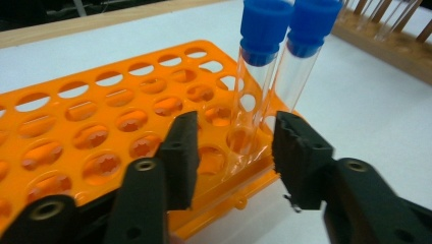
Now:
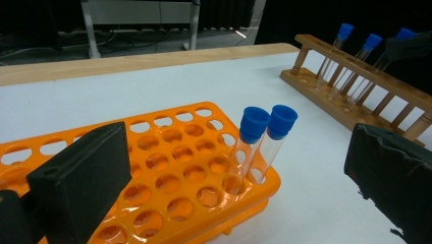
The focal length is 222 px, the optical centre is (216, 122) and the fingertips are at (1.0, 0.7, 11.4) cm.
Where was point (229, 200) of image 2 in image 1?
[240, 163]
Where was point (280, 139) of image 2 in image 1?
[310, 56]
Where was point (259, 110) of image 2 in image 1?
[273, 0]
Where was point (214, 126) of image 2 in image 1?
[211, 68]
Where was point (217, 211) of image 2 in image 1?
[225, 179]
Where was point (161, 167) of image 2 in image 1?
[138, 127]
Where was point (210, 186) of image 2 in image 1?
[210, 146]
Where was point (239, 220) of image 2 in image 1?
[257, 187]
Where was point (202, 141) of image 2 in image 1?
[195, 89]
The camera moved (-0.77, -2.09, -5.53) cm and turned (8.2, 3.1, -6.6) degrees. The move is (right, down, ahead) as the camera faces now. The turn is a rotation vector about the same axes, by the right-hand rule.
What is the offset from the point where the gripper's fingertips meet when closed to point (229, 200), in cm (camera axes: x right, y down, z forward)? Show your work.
In image 1: (240, 163)
Lens distortion: small
Without the rotation = (240, 163) rotated by (-8.2, -3.1, 6.6) degrees = (222, 199)
Shift in x = 222 − 229 = -7 px, too small to triangulate
Depth by eye ≈ 16.2 cm
Right of the camera = (x − centre x) × depth / focal length = (229 − 216) × 16.2 / 222 = 0.9 cm
Down from the camera = (y − centre y) × depth / focal length = (200 − 122) × 16.2 / 222 = 5.7 cm
Offset = (right, down, depth) − fingertips = (0.9, 5.7, 16.2) − (1.0, 0.7, 11.4) = (-0.1, 5.0, 4.8) cm
Is that point where the fingertips would close? no
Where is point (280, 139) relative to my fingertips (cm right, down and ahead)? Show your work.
In image 1: (310, 56)
Lens distortion: small
Without the rotation = (310, 56) rotated by (-8.2, -3.1, 6.6) degrees = (299, 100)
Shift in y = 100 − 139 = -39 px
Pixels from centre = 100 − 122 = -22 px
Depth = (focal length × move down − pixels from centre × move ahead) / shift = (222 × (-2.09) − (-22) × (-5.53)) / (-39) = (-463.98 − 121.66) / (-39) = -585.64 / (-39) = 15.0 cm
Right of the camera = (x − centre x) × depth / focal length = (280 − 216) × 15.0 / 222 = 4.3 cm
Down from the camera = (y − centre y) × depth / focal length = (139 − 122) × 15.0 / 222 = 1.1 cm
Offset = (right, down, depth) − fingertips = (4.3, 1.1, 15.0) − (1.0, 0.7, 11.4) = (3.3, 0.4, 3.6) cm
Is that point where the fingertips would close? no
